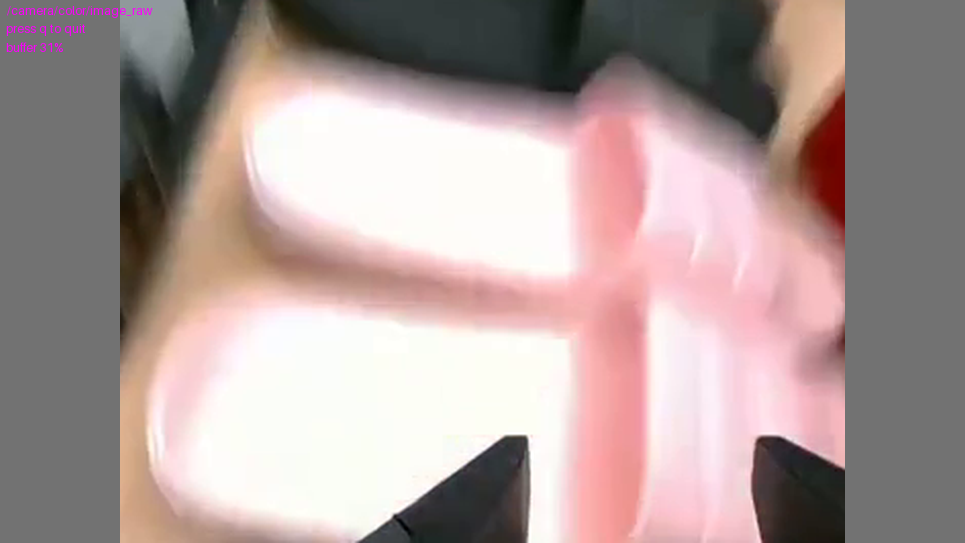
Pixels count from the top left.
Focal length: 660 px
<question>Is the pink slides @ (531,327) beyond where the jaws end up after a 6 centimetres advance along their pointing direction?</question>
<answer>Yes</answer>
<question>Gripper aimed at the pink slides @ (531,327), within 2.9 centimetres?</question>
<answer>No</answer>
